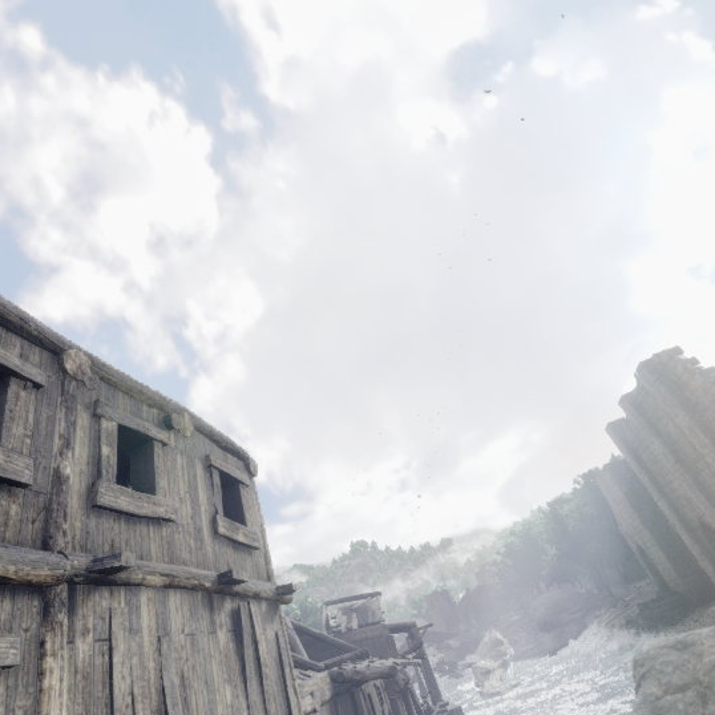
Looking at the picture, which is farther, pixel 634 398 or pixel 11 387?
pixel 634 398

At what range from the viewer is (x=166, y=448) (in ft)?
21.5

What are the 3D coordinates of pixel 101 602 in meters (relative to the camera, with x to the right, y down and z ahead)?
(-2.54, 2.46, 4.20)

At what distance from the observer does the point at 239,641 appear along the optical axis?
19.5 feet

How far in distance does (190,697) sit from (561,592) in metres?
63.2

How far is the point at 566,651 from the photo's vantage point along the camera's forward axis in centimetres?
3865

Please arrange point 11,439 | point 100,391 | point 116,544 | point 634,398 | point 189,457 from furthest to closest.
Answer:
1. point 634,398
2. point 189,457
3. point 100,391
4. point 116,544
5. point 11,439

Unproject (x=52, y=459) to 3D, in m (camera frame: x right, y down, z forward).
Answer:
(-3.23, 1.10, 4.55)

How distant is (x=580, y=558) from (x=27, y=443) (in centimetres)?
5576

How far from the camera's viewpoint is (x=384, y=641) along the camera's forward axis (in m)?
30.4

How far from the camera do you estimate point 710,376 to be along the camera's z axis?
19339 mm

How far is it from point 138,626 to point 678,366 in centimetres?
2492

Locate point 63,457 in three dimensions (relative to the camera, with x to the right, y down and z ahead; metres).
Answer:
(-3.18, 1.11, 4.64)

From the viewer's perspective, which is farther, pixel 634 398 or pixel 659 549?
pixel 659 549

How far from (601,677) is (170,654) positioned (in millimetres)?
33329

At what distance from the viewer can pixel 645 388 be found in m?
24.9

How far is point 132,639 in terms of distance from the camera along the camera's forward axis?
428 centimetres

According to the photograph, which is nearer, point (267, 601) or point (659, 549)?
point (267, 601)

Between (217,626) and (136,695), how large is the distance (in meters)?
1.75

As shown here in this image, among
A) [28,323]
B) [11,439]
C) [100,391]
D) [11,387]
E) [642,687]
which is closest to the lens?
[11,439]

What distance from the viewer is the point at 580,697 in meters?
24.4

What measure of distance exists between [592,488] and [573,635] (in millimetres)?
16489

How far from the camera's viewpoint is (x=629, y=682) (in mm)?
23177
